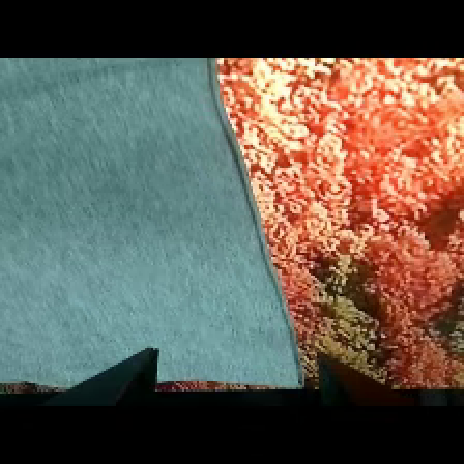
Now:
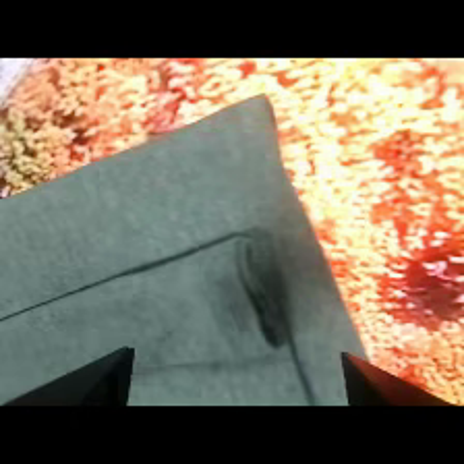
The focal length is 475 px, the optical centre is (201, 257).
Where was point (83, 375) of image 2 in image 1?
on the gripper
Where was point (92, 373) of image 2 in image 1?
on the gripper
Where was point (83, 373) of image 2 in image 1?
on the gripper
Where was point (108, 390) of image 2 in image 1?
on the gripper
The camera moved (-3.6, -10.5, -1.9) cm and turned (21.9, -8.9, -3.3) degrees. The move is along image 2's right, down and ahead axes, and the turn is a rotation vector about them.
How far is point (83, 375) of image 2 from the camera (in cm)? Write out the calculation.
Same point in image 1: it moves with the camera, so can't triangulate
Estimated depth ≈ 13.4 cm
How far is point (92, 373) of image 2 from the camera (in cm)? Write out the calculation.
Same point in image 1: it moves with the camera, so can't triangulate
Estimated depth ≈ 13.7 cm
